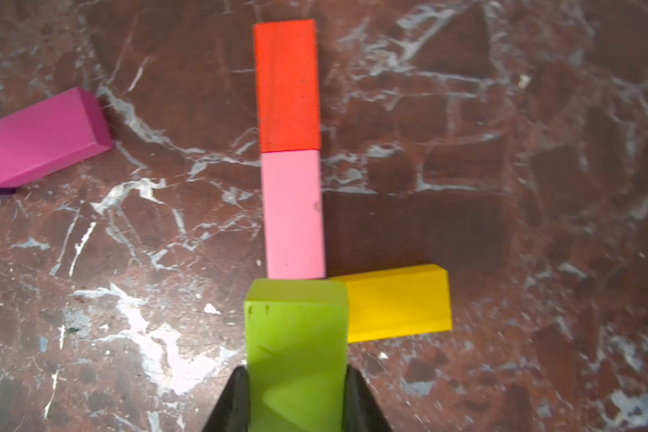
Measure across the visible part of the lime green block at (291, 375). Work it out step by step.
True span ≈ 2.8 cm
Opposite edges: (249, 375), (345, 375)
Span in the image = 345 − 249 = 96 px
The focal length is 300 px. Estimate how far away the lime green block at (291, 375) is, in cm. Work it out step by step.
Distance = focal length × true span / span in the image = 300 × 2.8 / 96 = 8.8 cm
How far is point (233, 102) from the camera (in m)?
0.161
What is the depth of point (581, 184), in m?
0.159
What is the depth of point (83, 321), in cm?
16.7
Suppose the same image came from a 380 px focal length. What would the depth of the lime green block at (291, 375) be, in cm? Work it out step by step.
Distance = focal length × true span / span in the image = 380 × 2.8 / 96 = 11.1 cm
